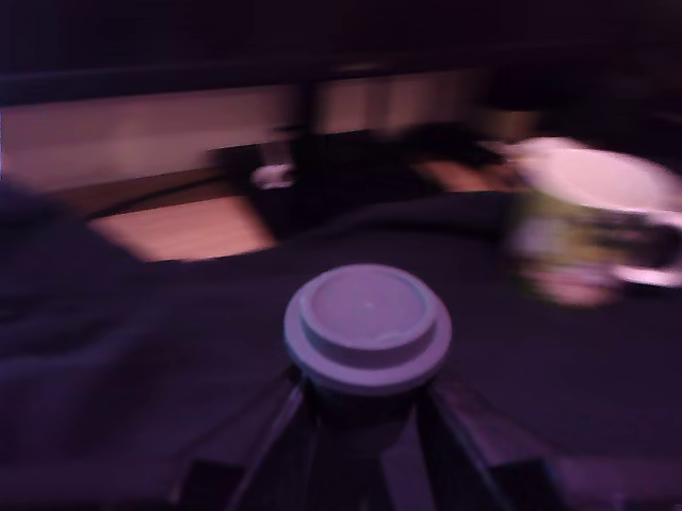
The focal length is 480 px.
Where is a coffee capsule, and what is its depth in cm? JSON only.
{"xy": [369, 326], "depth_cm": 9.5}
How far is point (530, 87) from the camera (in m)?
0.52
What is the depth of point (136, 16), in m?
0.27
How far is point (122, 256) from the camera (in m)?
0.29
